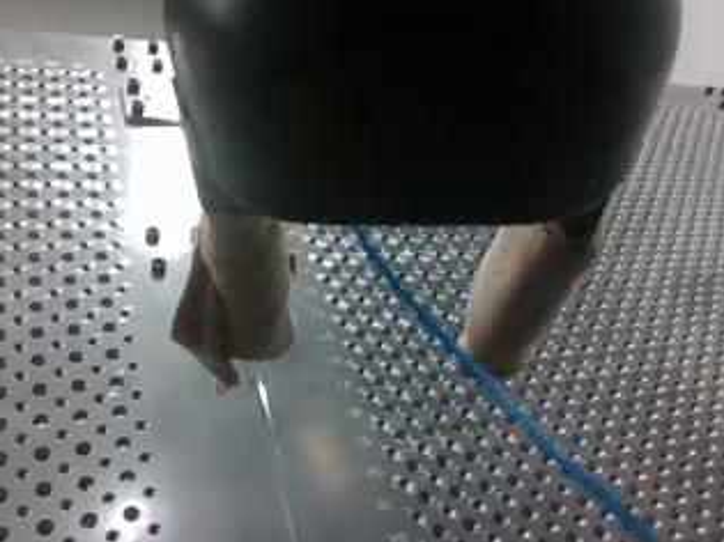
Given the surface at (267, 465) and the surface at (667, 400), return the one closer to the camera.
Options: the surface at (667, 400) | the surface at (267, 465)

the surface at (267, 465)

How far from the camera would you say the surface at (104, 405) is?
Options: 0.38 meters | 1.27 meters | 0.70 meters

0.38 meters

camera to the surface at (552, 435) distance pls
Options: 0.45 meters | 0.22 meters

0.45 meters

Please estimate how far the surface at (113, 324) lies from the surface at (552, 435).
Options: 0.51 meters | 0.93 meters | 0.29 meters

0.29 meters

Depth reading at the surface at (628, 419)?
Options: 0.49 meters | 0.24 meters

0.49 meters

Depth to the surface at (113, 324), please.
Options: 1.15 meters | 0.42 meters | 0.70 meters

0.42 meters

